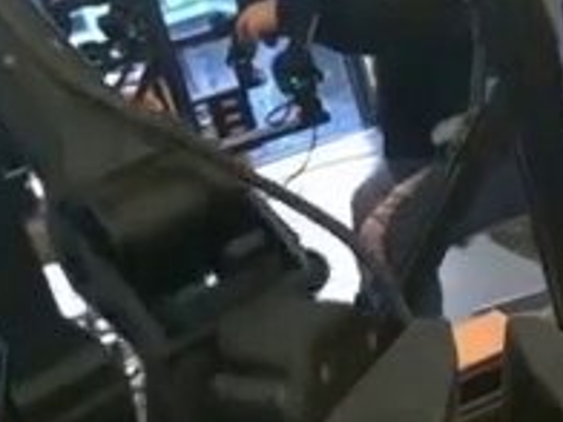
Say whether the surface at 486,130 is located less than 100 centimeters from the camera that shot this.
Yes.
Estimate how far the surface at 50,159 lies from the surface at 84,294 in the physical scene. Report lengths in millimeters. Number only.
55
